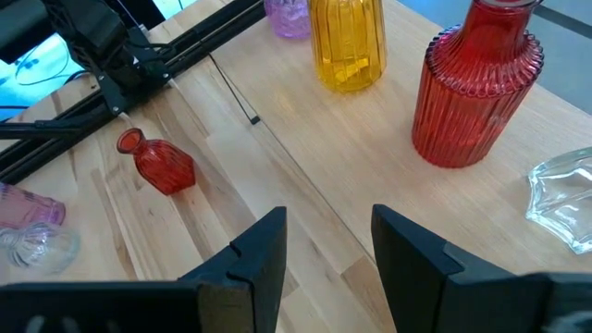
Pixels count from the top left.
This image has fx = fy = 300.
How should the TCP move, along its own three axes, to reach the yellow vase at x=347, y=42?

Right: 2.4 cm, then up: 6.4 cm, then forward: 15.6 cm.

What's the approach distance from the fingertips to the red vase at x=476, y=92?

About 6.9 cm.

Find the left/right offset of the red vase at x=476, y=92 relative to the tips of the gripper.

Right: 8.3 cm.

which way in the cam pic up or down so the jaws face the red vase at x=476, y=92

Up.

